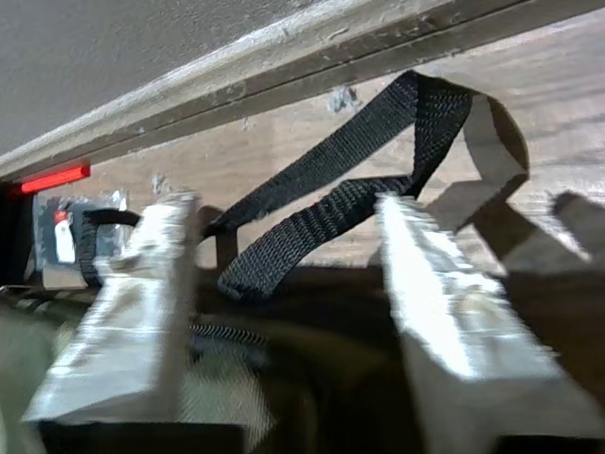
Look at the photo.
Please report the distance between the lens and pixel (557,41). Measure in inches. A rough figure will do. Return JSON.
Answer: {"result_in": 9}
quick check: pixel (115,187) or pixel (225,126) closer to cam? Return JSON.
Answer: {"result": "pixel (225,126)"}
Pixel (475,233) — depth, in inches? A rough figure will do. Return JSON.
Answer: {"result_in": 10}
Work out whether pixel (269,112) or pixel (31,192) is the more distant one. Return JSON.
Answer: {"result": "pixel (31,192)"}
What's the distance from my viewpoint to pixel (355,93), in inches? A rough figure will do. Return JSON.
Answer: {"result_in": 11}
